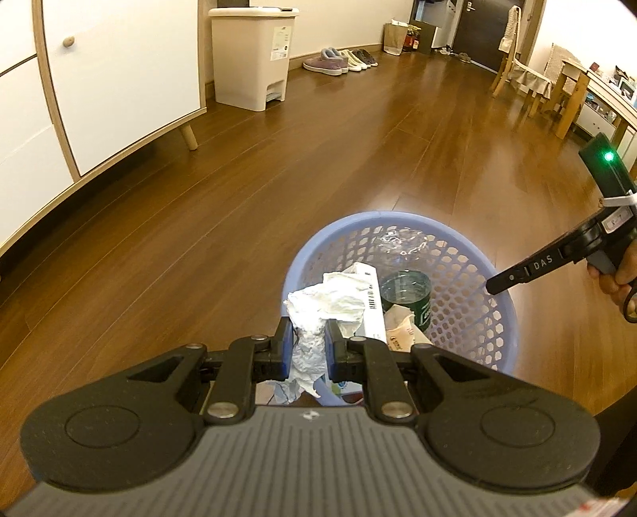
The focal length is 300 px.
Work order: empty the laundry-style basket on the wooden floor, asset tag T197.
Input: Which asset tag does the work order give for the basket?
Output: The work order gives the asset tag T197.
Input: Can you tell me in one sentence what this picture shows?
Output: A black gripper reaches toward a round, perforated plastic basket holding crumpled white material and other discarded-looking items on a wooden floor, while a hand at the right holds a black device with a green light.
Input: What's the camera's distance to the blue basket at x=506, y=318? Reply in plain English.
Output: Around 25 centimetres.
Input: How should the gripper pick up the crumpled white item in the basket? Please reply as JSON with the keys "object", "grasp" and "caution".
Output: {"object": "crumpled white item", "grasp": "close the jaws gently around a bunched-up part and lift straight up", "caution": "it looks thin and may tear, so avoid pulling hard or snagging it on the basket rim"}
